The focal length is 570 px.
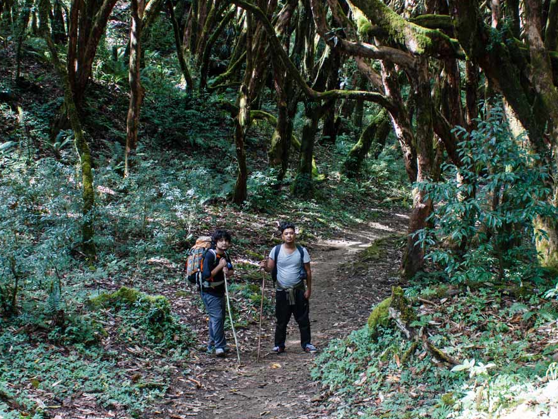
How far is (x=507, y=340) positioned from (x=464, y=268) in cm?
199

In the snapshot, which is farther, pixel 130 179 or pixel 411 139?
pixel 130 179

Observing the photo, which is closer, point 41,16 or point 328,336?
point 328,336

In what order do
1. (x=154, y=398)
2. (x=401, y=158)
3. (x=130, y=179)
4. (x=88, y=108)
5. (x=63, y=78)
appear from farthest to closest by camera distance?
(x=401, y=158) > (x=88, y=108) > (x=130, y=179) > (x=63, y=78) > (x=154, y=398)

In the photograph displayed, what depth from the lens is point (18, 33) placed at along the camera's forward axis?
17.6m

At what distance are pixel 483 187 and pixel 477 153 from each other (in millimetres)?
718

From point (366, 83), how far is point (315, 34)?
595 centimetres

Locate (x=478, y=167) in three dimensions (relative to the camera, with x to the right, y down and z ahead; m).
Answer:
(2.43, -0.52, 6.86)

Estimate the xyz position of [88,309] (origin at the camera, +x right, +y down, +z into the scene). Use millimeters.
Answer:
(-2441, 1279, 7323)

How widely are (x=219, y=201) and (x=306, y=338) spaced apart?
7.44 m

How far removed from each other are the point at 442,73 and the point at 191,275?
7.06 m

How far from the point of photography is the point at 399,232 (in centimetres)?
1694

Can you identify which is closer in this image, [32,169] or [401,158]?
[32,169]

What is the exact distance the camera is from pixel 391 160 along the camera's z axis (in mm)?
23374

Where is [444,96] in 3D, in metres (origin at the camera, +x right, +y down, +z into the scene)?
(3.38, -2.31, 11.46)

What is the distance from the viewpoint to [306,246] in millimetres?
14052

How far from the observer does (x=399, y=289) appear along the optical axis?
6.61 metres

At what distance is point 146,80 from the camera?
63.2 ft

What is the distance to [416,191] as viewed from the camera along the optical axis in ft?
29.3

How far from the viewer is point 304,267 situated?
747 centimetres

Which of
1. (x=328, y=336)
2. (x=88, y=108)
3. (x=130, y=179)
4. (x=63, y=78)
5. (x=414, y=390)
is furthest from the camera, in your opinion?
(x=88, y=108)

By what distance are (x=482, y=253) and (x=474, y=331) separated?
3.87ft

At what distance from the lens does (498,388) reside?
428cm
